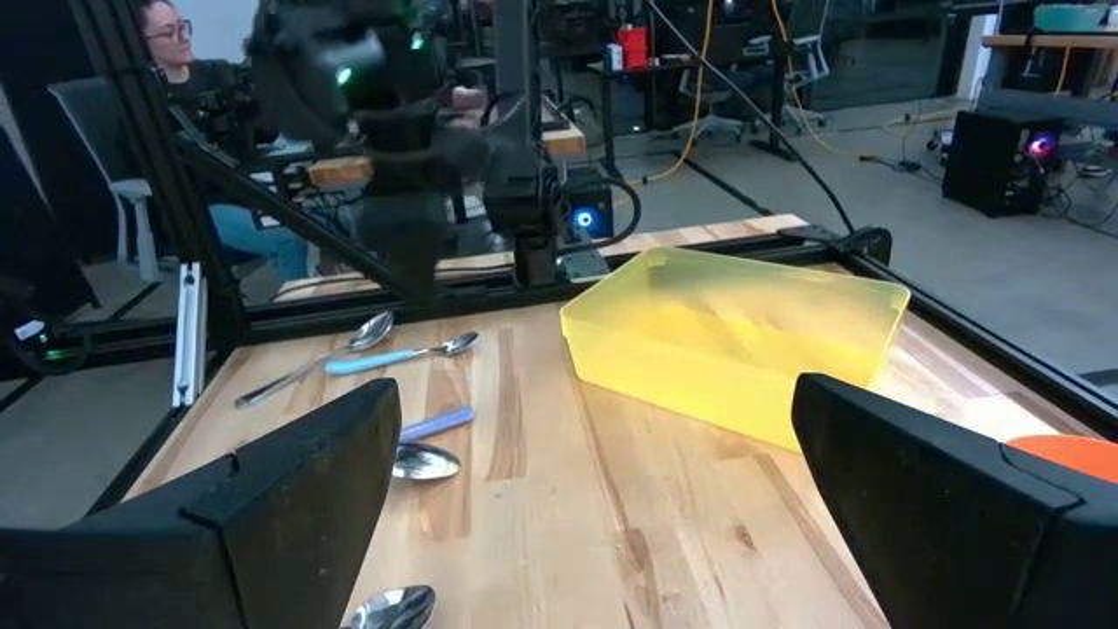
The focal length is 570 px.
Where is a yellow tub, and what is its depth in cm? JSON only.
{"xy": [696, 332], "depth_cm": 58.4}
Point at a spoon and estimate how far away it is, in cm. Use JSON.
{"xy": [374, 331], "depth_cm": 62.3}
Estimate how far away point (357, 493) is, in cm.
8.9
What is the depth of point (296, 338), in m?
0.656
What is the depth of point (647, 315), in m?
0.618
